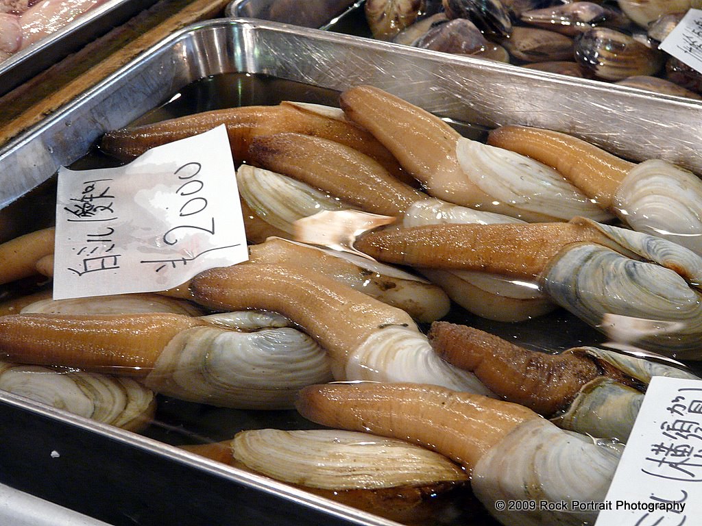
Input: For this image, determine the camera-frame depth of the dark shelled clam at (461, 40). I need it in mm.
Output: Around 812 mm.
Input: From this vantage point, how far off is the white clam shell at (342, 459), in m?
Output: Around 0.494 m.
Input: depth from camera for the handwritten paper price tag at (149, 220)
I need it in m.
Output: Around 0.629 m.
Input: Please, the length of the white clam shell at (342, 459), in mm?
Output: Around 111 mm.
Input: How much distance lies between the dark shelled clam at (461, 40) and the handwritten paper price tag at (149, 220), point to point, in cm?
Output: Around 31.1 cm.
